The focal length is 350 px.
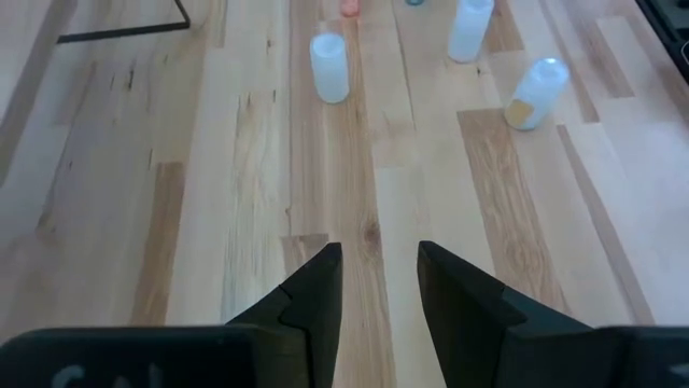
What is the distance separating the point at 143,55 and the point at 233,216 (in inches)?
9.56

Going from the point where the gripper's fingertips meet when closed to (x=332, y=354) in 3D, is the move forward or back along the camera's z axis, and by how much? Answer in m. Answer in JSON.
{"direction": "back", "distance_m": 0.025}

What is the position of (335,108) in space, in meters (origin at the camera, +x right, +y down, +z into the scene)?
(-0.013, -0.092, 0.354)

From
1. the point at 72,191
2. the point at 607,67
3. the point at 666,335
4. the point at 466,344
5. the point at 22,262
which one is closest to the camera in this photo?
the point at 666,335

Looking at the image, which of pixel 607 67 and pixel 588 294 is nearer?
pixel 588 294

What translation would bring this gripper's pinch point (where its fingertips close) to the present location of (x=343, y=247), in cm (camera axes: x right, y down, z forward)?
(-1.3, 2.1, 18.2)

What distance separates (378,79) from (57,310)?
0.355 metres

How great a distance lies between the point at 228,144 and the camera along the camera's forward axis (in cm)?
34.0

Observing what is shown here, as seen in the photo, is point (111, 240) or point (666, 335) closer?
point (666, 335)

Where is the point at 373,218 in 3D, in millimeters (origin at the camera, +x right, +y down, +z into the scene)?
(22, 17, 301)

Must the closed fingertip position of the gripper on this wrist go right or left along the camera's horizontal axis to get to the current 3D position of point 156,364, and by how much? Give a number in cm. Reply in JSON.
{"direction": "left", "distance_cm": 3.0}

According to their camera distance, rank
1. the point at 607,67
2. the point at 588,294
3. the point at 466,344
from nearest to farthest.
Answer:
the point at 466,344 → the point at 588,294 → the point at 607,67

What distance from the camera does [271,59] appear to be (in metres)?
0.387

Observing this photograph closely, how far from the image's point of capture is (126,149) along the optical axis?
0.343 meters

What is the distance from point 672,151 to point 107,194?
0.523 meters

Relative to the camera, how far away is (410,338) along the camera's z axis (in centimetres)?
25.9

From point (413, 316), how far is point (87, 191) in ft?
1.039

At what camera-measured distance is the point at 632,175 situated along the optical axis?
30.8 centimetres

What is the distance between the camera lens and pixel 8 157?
174 mm

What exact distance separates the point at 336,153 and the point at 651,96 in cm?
31.8

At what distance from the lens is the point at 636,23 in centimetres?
38.4

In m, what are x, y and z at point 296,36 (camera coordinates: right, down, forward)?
(-0.059, -0.188, 0.401)

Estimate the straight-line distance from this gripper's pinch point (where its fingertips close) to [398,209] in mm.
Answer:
197

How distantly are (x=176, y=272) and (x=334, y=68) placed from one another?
0.223m

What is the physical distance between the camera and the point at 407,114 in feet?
1.134

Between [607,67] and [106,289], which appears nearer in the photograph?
[106,289]

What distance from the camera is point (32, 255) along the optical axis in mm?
300
